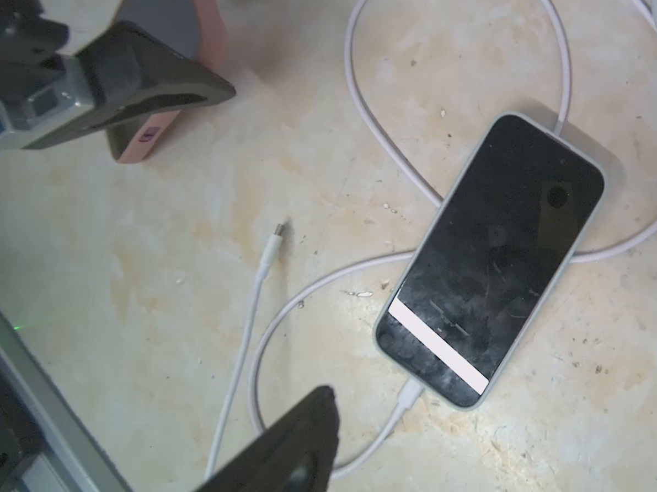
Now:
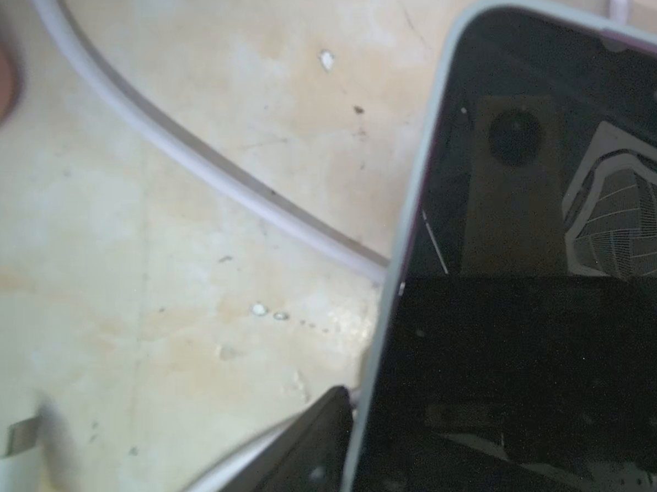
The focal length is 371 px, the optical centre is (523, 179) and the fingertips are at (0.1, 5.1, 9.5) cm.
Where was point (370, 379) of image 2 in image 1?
[422, 244]
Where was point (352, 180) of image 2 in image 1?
[438, 162]
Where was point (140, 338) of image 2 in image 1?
[335, 204]
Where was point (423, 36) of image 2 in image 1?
[482, 113]
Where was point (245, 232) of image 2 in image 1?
[390, 172]
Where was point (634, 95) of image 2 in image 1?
[552, 158]
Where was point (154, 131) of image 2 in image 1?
[370, 122]
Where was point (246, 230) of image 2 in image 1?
[391, 171]
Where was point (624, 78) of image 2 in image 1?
[550, 151]
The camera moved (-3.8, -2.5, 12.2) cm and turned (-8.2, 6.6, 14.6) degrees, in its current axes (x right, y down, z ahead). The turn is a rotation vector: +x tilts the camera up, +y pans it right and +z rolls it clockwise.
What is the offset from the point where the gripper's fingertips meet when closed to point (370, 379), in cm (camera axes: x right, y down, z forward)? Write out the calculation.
Match in image 1: (422, 244)
Lens distortion: small
With the camera's turn undone = (422, 244) rotated by (8.2, -6.6, -14.6) degrees = (391, 221)
Shift in y = 221 - 379 = -158 px
Pixels from centre = 221 - 179 = 42 px
Depth = (focal length × move down - pixels from centre × move ahead) / shift = (371 × (-2.5) - 42 × 12.2) / (-158) = (-927.5 - 512.4) / (-158) = -1439.9 / (-158) = 9.1 cm
Right of the camera ≈ -3.7 cm
Down from the camera ≈ 4.6 cm
Offset = (right, down, depth) - fingertips = (-3.7, 4.6, 9.1) - (0.1, 5.1, 9.5) = (-3.8, -0.5, -0.4) cm
Between the fingers? maybe
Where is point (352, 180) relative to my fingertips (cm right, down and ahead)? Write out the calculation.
Match in image 1: (438, 162)
Lens distortion: small
With the camera's turn undone = (438, 162) rotated by (8.2, -6.6, -14.6) degrees = (382, 136)
Shift in y = 136 - 180 = -44 px
Pixels from centre = 136 - 179 = -43 px
Depth = (focal length × move down - pixels from centre × move ahead) / shift = (371 × (-2.5) - (-43) × 12.2) / (-44) = (-927.5 - (-524.6)) / (-44) = -402.9 / (-44) = 9.2 cm
Right of the camera = (x - centre x) × depth / focal length = (352 - 523) × 9.2 / 371 = -4.2 cm
Down from the camera = (y - centre y) × depth / focal length = (180 - 179) × 9.2 / 371 = 0.0 cm
Offset = (right, down, depth) - fingertips = (-4.2, 0.0, 9.2) - (0.1, 5.1, 9.5) = (-4.3, -5.1, -0.3) cm
Between the fingers? no
